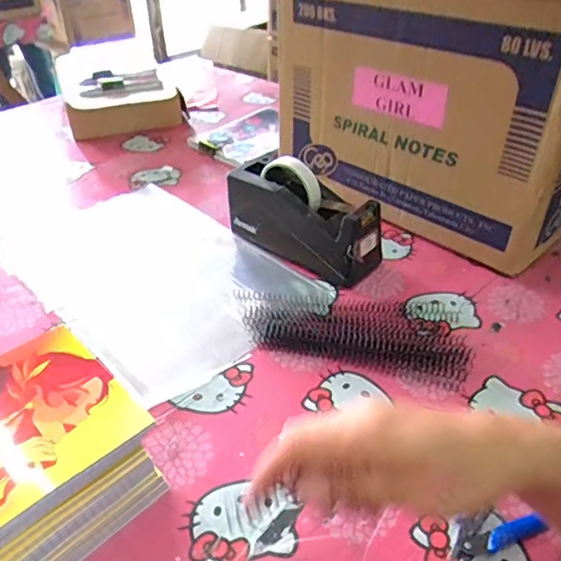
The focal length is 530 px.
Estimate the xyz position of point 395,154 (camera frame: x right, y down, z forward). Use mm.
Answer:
(151, -165, 695)

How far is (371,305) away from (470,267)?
0.510 ft

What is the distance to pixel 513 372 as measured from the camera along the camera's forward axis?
0.53 meters

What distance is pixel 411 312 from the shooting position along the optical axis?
59.3cm

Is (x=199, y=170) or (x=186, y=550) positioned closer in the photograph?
(x=186, y=550)

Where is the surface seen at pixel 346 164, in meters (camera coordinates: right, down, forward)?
(0.096, -0.167, 0.765)

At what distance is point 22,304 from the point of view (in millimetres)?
619

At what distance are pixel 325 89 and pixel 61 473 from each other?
586mm

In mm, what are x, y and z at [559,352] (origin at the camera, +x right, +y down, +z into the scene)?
(292, 75, 552)

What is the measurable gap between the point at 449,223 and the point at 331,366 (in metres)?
0.26

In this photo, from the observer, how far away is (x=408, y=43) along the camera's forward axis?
616 millimetres

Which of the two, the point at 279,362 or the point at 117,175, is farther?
the point at 117,175

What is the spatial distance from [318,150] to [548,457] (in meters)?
0.61

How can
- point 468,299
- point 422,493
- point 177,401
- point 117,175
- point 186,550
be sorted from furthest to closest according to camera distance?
point 117,175 → point 468,299 → point 177,401 → point 186,550 → point 422,493

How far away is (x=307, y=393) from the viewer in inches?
20.02

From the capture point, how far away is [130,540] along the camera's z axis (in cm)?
40.3

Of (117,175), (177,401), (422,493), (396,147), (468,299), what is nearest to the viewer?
(422,493)

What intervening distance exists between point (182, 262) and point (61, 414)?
32.7cm

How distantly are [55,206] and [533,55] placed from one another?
0.67 m

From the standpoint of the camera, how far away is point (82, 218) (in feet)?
2.52

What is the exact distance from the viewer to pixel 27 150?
3.123 ft

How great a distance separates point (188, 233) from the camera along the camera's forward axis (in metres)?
0.74

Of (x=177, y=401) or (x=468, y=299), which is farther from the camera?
(x=468, y=299)
